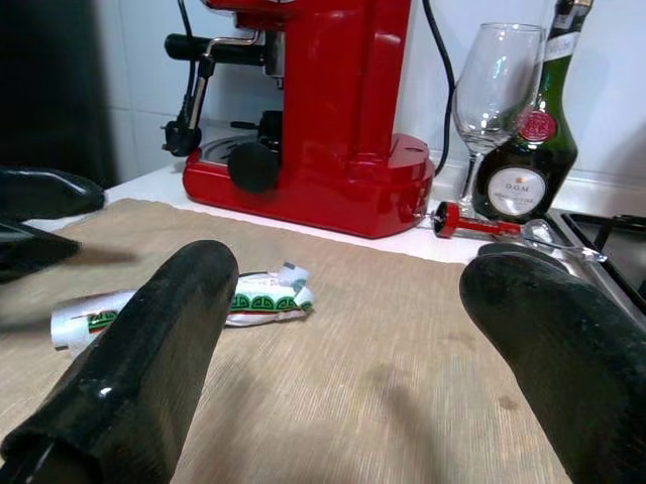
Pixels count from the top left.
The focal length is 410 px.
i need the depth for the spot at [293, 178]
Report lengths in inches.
15.0 inches.
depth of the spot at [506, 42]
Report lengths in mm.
360 millimeters.
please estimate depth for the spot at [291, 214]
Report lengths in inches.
15.5 inches.
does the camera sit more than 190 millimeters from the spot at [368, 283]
Yes.
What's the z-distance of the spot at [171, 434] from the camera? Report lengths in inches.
2.7 inches.
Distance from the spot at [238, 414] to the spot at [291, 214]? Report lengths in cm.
23.5 centimeters.
